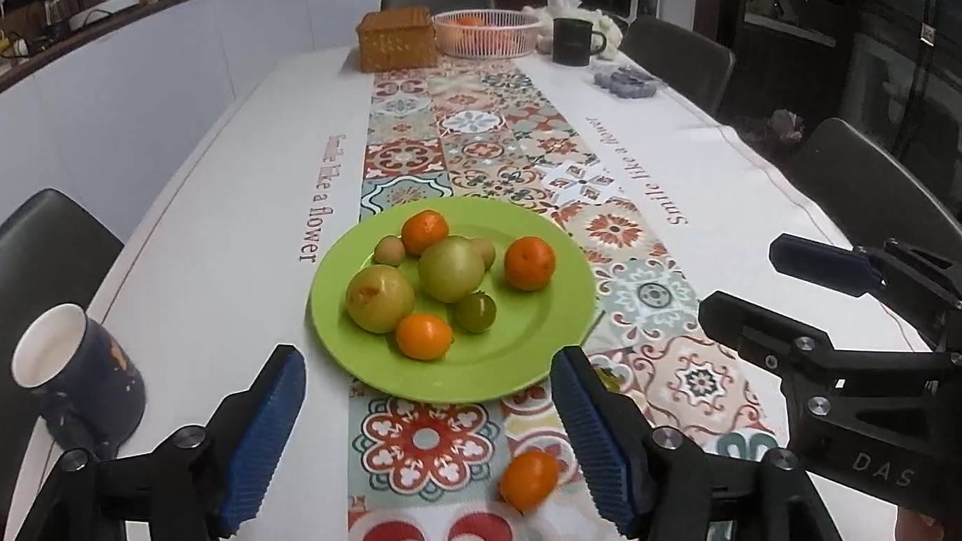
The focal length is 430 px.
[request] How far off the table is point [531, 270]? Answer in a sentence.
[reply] Point [531, 270] is 0.032 metres above the table.
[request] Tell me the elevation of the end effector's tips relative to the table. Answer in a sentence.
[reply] To bring its tips level with the table, the hand must descend 0.146 metres.
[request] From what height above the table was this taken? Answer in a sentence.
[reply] The lens's height over the table is 0.254 metres.
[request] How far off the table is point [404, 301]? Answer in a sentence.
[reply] Point [404, 301] is 0.039 metres above the table.
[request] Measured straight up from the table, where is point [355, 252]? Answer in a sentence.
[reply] Relative to the table, the height of point [355, 252] is 0.018 metres.
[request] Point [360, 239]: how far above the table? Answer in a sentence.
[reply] Relative to the table, the height of point [360, 239] is 0.020 metres.
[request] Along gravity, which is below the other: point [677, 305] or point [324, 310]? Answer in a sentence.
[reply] The one that's lower is point [677, 305].
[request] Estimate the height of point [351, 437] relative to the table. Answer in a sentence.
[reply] Measured up from the table, point [351, 437] is at 0.000 metres.
